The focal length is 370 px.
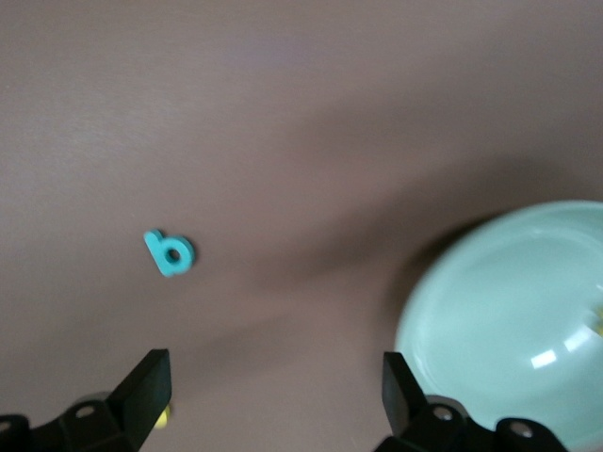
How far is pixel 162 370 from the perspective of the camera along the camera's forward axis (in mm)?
142

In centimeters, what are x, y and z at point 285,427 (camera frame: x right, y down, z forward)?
(-1.5, 16.3, 29.6)

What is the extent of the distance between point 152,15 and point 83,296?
0.191m

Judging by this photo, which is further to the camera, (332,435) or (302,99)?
(332,435)

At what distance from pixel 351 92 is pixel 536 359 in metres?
0.238

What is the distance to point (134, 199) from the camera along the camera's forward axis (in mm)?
236

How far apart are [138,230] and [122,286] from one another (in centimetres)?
4.5

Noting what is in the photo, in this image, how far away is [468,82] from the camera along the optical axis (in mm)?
215

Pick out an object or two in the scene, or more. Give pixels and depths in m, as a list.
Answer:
- green plate (509, 312): 0.260 m

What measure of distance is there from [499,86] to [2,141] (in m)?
0.306

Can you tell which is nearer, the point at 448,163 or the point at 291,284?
the point at 448,163

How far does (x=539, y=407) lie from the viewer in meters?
0.281

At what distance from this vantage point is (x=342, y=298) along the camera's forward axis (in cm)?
26.0

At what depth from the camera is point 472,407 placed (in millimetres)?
283

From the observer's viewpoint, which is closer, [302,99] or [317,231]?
[302,99]

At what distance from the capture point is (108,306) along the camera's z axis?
10.24 inches

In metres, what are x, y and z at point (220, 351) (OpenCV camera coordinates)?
(-0.063, 0.093, 0.273)

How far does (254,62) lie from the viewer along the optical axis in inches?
8.31
